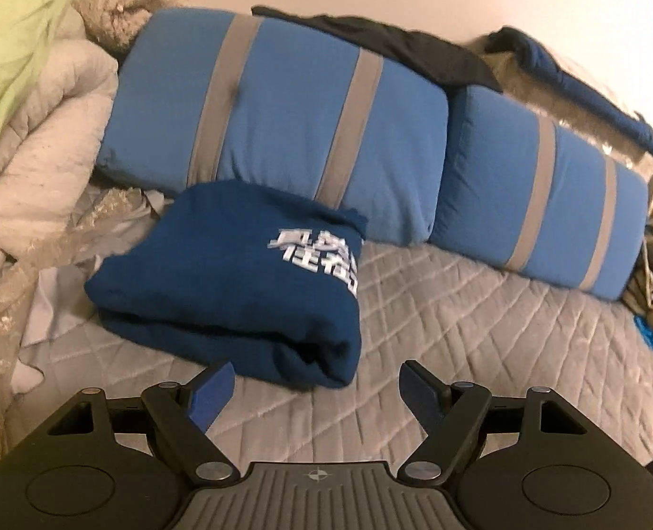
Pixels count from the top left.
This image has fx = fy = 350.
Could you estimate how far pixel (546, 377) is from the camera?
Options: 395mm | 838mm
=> 395mm
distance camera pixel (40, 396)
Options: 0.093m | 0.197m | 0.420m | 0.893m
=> 0.197m
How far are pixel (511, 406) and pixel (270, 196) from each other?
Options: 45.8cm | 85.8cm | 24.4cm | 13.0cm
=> 45.8cm
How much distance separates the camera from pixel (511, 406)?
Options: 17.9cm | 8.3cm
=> 8.3cm
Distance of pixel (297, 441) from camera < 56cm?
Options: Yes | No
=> Yes
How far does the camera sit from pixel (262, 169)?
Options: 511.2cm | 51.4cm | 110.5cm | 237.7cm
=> 51.4cm
